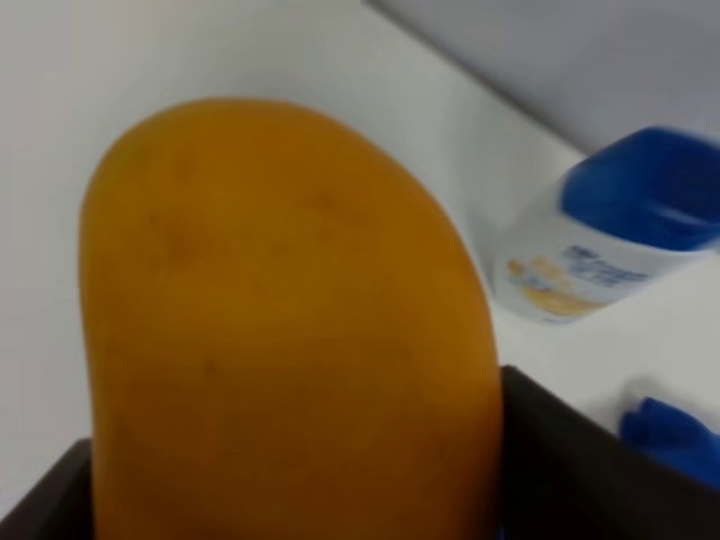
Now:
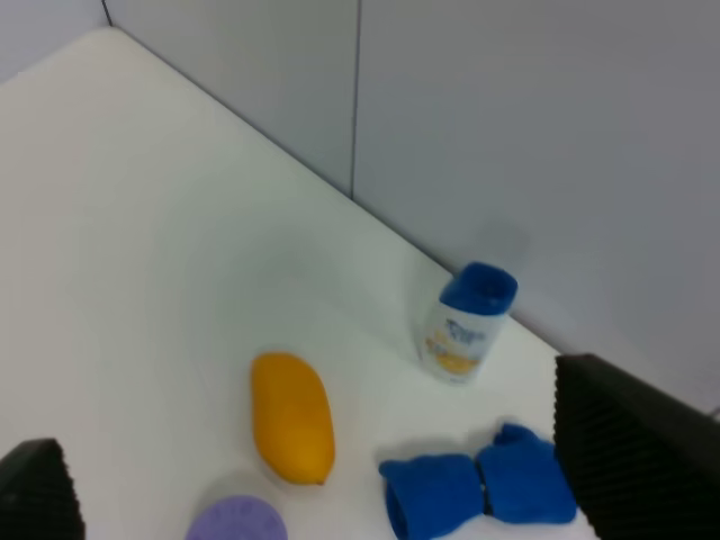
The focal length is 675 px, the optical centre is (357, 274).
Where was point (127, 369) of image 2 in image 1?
out of view
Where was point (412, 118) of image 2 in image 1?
out of view
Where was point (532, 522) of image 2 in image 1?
out of view
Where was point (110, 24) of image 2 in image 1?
out of view
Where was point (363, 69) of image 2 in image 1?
out of view
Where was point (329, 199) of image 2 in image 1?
out of view
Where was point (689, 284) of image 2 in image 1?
out of view
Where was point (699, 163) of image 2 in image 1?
out of view
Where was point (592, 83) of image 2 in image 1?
out of view
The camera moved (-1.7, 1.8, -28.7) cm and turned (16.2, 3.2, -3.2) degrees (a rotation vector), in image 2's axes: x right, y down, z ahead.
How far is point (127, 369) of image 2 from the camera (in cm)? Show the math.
In image 1: out of view, so can't triangulate
Estimated depth ≈ 59.9 cm
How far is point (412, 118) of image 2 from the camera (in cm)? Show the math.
In image 1: out of view, so can't triangulate
Estimated depth ≈ 54.9 cm
